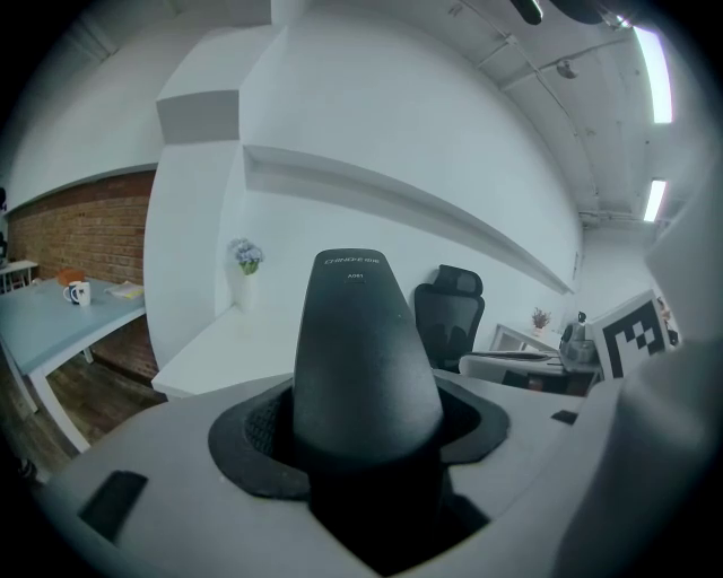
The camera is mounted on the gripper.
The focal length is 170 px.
**How much is the distance from the point at x=408, y=434 to the point at x=358, y=190 (millimetres)? Tell me briefly.**
About 945 mm, straight-line.

**The point at x=279, y=263 from the point at x=205, y=289, distance (millimetres)? Tell me briefly.**
roughly 349 mm

**For the log: distance between the point at x=485, y=322 and the point at x=491, y=167 (millimetres)? Tell me briefly.**
Roughly 1260 mm in a straight line.

**Which is nearer to us in this shot, the point at x=485, y=322 or the point at x=491, y=167? Tell me briefly.**
Closer: the point at x=491, y=167

**Figure out whether the point at x=475, y=343 or the point at x=279, y=263 is nearer the camera. Tell me briefly.**
It looks like the point at x=279, y=263 is nearer.

**What's the depth to the point at x=408, y=434 (millimetres)? Tell me briefly.**
That's 57 mm.

**What is the depth value of the point at x=358, y=190 (millimetres)? Tell me briefly.**
Estimated at 812 mm.

